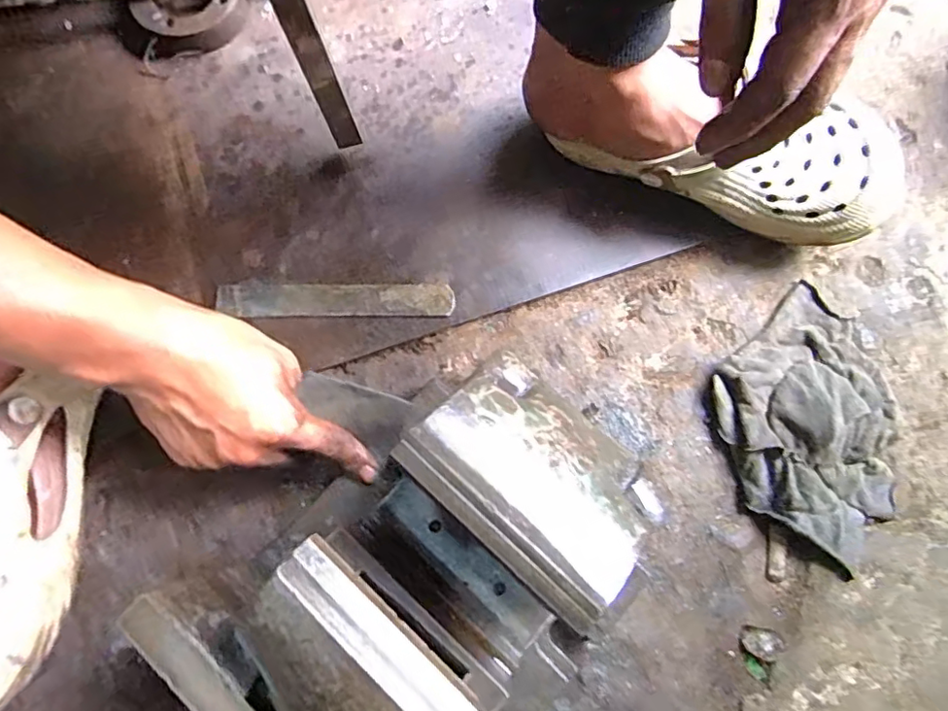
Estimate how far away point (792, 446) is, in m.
0.386
